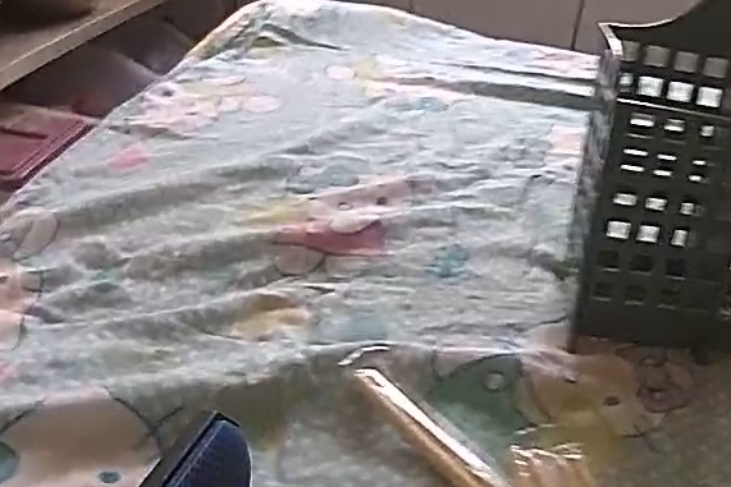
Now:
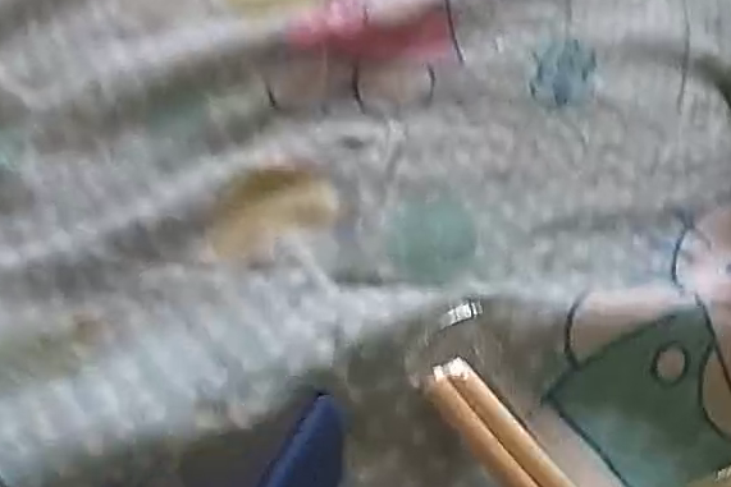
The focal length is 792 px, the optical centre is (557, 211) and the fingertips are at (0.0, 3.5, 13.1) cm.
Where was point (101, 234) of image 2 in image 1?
[173, 313]
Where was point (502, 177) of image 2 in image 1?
[406, 307]
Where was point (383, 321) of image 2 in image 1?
[331, 350]
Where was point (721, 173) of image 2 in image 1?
[546, 310]
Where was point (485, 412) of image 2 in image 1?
[386, 392]
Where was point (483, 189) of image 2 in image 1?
[394, 312]
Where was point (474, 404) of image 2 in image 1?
[380, 387]
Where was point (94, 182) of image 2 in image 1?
[166, 295]
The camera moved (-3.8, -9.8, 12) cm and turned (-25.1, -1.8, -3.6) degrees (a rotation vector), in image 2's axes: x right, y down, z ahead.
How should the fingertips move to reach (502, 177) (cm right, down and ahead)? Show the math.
Same point in image 1: (406, 307)
Lens distortion: small
Corrected for the turn = (406, 307) rotated by (25.1, 1.8, 3.6) degrees = (431, -58)
Disparity in y = -58 − 177 = -235 px
Pixels from centre = -58 − 211 = -269 px
Depth = (focal length × move down − pixels from centre × move ahead) / disparity = (792 × (-9.8) − (-269) × 12) / (-235) = (-7761.6 − (-3228)) / (-235) = -4533.6 / (-235) = 19.3 cm
Right of the camera = (x − centre x) × depth / focal length = (502 − 557) × 19.3 / 792 = -1.3 cm
Down from the camera = (y − centre y) × depth / focal length = (177 − 211) × 19.3 / 792 = -0.8 cm
From the fingertips = (right, down, depth) − fingertips = (-1.3, -0.8, 19.3) − (0.0, 3.5, 13.1) = (-1.3, -4.3, 6.2) cm
Would closing now pinch that exact spot? no
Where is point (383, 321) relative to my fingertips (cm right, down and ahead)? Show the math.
Same point in image 1: (331, 350)
Lens distortion: small
Corrected for the turn = (331, 350) rotated by (25.1, 1.8, 3.6) degrees = (356, -17)
Disparity in y = -17 − 321 = -338 px
Pixels from centre = -17 − 211 = -228 px
Depth = (focal length × move down − pixels from centre × move ahead) / disparity = (792 × (-9.8) − (-228) × 12) / (-338) = (-7761.6 − (-2736)) / (-338) = -5025.6 / (-338) = 14.9 cm
Right of the camera = (x − centre x) × depth / focal length = (383 − 557) × 14.9 / 792 = -3.3 cm
Down from the camera = (y − centre y) × depth / focal length = (321 − 211) × 14.9 / 792 = 2.1 cm
From the fingertips = (right, down, depth) − fingertips = (-3.3, 2.1, 14.9) − (0.0, 3.5, 13.1) = (-3.3, -1.4, 1.8) cm
Would closing now pinch that exact spot? no
